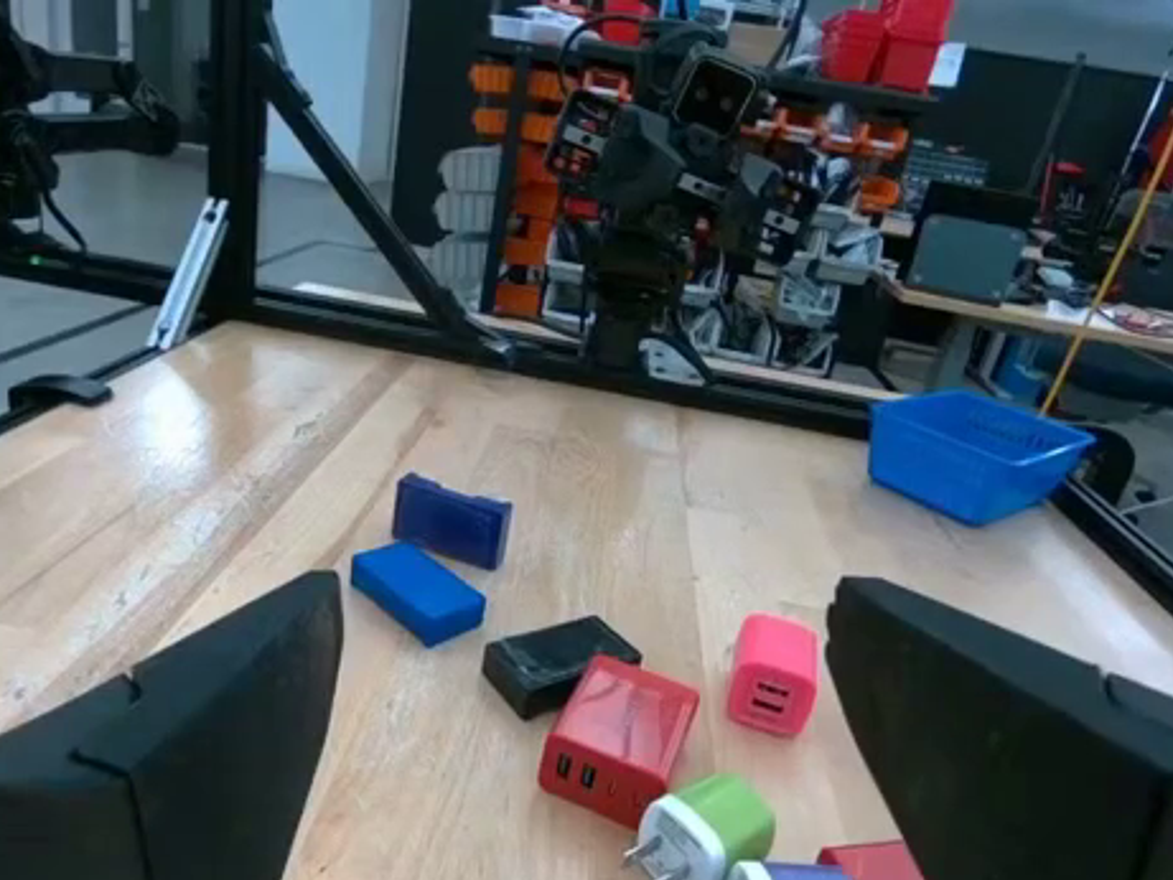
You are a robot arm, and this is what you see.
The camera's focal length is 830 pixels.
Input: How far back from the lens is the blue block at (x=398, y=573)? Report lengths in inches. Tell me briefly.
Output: The depth of the blue block at (x=398, y=573) is 15.3in.
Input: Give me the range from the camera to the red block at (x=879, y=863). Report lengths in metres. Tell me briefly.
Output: In camera coordinates, the red block at (x=879, y=863) has a depth of 0.259m.
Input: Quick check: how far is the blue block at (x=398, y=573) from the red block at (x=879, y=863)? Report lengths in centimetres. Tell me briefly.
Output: The Euclidean distance from the blue block at (x=398, y=573) to the red block at (x=879, y=863) measures 22.6cm.
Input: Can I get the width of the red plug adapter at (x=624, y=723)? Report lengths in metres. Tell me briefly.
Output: Width-wise, the red plug adapter at (x=624, y=723) comes in at 0.042m.
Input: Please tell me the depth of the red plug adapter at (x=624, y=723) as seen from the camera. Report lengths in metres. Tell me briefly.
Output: Seen from the camera, the red plug adapter at (x=624, y=723) lies at a depth of 0.299m.
